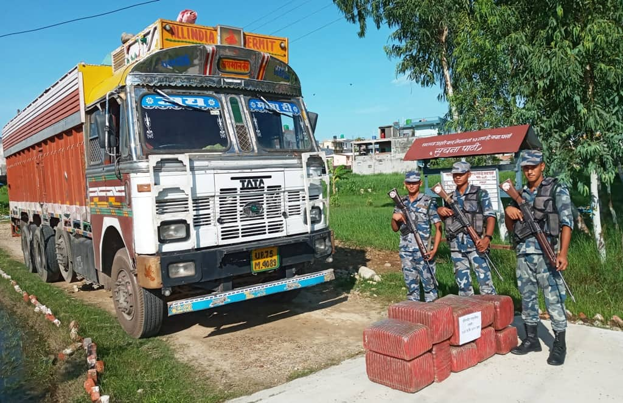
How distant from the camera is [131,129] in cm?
524

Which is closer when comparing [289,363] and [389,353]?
[389,353]

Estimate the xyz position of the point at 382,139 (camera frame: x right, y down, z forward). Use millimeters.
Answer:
(9518, -8374, 67438)

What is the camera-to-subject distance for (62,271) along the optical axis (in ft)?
28.1

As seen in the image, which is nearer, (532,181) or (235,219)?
(532,181)

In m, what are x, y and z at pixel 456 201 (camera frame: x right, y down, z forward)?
(1.52, 0.00, 5.27)

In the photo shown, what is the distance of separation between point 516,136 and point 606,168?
127cm

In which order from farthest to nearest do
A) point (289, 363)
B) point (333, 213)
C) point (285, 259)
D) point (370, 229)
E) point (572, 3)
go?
1. point (333, 213)
2. point (370, 229)
3. point (572, 3)
4. point (285, 259)
5. point (289, 363)

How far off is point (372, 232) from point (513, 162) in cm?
453

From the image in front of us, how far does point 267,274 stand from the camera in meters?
6.21

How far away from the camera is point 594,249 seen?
24.3 ft

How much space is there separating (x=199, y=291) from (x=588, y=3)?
6359mm

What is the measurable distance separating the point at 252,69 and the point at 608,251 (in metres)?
5.72

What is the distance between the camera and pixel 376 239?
36.8ft

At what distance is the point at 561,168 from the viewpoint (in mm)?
7410

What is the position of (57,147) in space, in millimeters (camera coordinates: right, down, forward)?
(-3985, -854, 7879)

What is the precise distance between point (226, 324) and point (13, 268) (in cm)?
736

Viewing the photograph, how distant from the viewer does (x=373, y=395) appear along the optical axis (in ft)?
12.8

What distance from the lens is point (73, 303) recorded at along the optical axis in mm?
7539

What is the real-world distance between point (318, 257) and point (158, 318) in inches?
77.2

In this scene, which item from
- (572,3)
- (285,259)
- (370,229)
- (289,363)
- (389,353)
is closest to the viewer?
(389,353)

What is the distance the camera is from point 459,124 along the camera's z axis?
11.0 metres

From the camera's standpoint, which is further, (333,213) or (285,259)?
(333,213)
